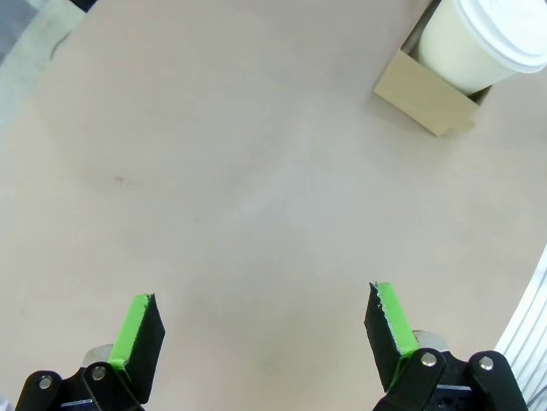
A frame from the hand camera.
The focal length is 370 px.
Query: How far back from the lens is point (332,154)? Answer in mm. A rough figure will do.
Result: I'd say 350 mm.
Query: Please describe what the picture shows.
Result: The picture shows a pale, mostly empty surface viewed from above, with two black and green gripper fingers at the bottom and a white-lidded cup in a brown cardboard holder at the upper right.
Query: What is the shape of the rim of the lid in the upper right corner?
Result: The rim of the lid is round.
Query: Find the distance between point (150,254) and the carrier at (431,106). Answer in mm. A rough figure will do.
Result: Roughly 298 mm.
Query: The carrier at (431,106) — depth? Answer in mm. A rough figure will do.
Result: 304 mm from the camera.
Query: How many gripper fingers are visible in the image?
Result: Two gripper fingers are visible.
